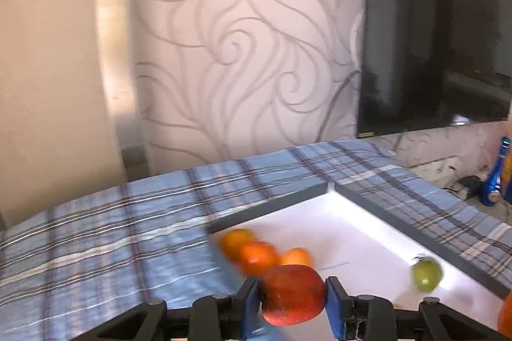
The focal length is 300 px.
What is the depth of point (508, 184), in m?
1.129
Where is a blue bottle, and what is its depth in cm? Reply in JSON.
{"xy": [491, 195], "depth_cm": 106.8}
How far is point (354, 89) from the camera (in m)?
0.690
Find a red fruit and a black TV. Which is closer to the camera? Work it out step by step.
Red fruit: pixel (292, 288), depth: about 13.3 cm
Black TV: pixel (443, 35), depth: about 61.8 cm
Comparison: 13.3 < 61.8
Closer to the camera: red fruit
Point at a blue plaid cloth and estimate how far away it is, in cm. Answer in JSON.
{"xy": [58, 274], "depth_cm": 27.1}
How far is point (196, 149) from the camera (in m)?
0.583
